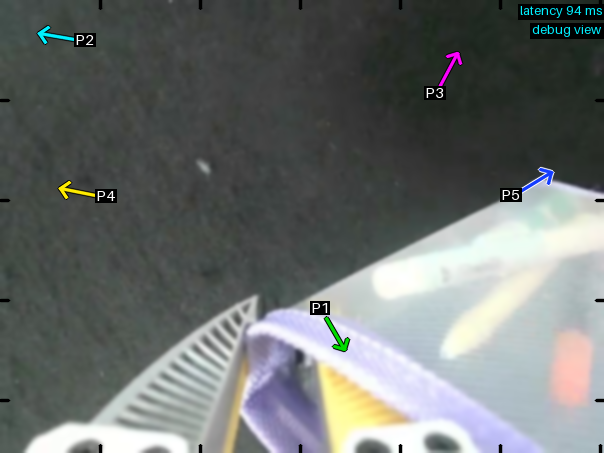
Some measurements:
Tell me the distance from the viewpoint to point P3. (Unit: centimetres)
22.6 cm
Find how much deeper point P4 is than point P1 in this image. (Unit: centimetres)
15.8 cm
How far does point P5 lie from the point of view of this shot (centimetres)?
23.3 cm
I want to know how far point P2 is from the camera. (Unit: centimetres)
24.4 cm
